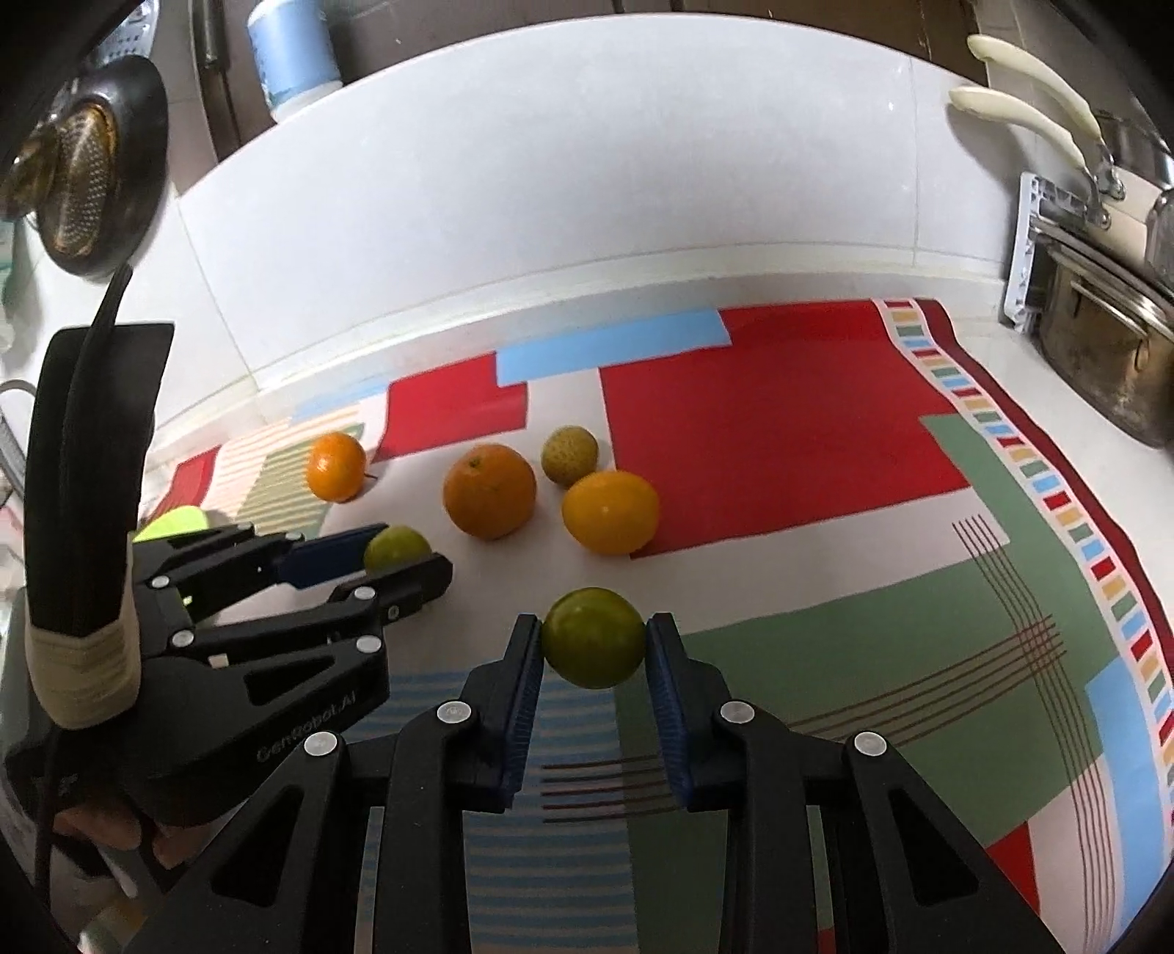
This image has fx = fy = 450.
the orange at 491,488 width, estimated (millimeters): 41
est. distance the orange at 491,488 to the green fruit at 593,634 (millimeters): 93
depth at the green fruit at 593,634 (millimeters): 108
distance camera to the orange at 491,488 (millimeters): 181
